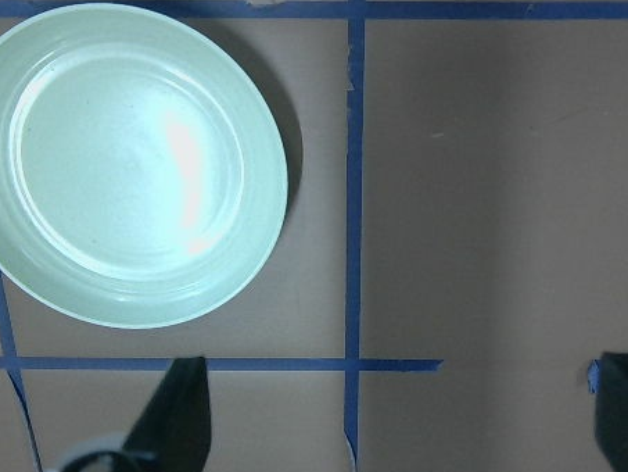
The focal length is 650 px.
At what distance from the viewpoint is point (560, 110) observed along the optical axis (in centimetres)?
38.0

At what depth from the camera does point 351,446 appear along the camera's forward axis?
48.0 cm

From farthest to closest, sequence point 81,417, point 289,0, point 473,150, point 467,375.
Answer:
point 81,417
point 467,375
point 473,150
point 289,0

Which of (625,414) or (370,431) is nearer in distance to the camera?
(625,414)

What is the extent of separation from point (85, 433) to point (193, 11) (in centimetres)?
31.2

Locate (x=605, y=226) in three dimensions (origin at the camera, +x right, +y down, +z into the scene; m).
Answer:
(0.187, -0.006, 0.406)

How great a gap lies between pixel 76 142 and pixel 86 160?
0.012 metres

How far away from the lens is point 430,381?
456mm

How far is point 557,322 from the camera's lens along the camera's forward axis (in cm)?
43.4

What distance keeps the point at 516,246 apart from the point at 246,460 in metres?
0.253

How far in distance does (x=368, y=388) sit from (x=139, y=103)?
244mm

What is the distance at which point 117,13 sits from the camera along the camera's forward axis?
0.355m

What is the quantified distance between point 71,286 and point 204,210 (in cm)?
10.0

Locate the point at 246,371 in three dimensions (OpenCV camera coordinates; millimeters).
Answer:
(-47, 94, 461)

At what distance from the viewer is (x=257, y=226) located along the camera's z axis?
40.1 cm

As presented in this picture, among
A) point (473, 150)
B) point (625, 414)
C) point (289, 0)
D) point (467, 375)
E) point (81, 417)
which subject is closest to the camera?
point (625, 414)

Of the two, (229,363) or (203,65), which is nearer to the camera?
(203,65)

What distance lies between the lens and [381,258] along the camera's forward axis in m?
0.423

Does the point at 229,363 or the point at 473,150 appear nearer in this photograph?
the point at 473,150

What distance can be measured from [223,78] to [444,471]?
0.324 meters

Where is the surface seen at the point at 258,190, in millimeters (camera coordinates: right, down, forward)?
(-33, -27, 395)

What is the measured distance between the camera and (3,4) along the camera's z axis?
1.246 feet

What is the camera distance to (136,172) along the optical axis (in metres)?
0.406
